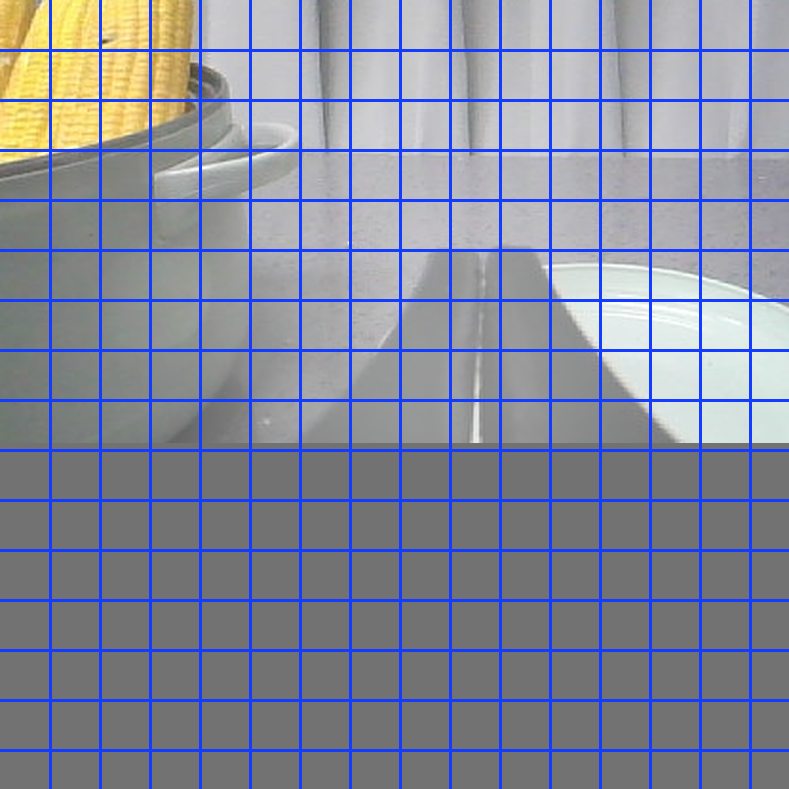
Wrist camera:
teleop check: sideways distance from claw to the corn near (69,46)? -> Left 18.3 cm.
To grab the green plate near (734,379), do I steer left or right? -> Right.
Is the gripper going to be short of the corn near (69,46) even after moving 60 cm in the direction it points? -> No.
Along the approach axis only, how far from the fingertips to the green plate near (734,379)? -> 22.6 cm.
